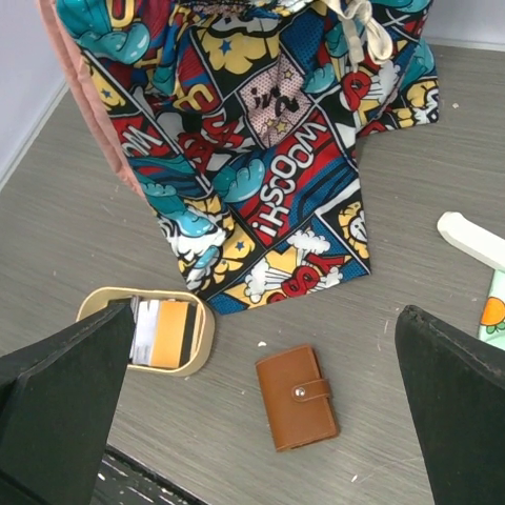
How wide does the hand have to open to take the card holder at pixel column 296, row 391? 7.8 centimetres
Give me the depth of the card holder at pixel column 296, row 391. 50.8 centimetres
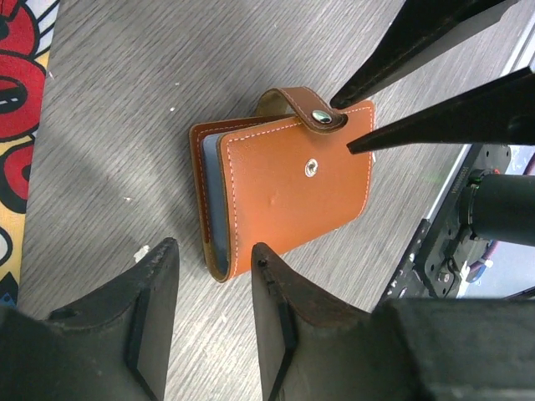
Give me the depth of the card holder at pixel column 282, row 179. 16.5 centimetres
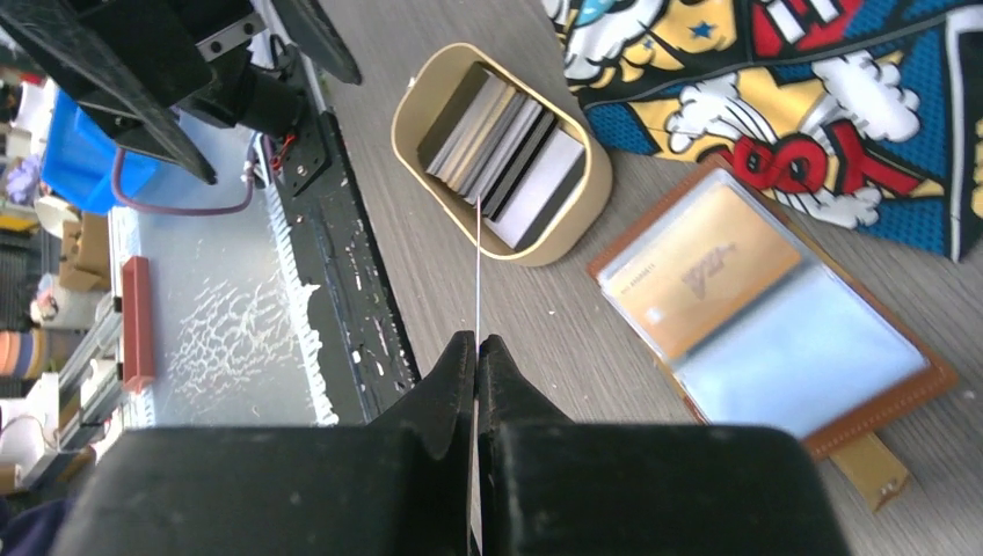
Give me the depth of the card holder at pixel column 786, row 353. 24.6 centimetres
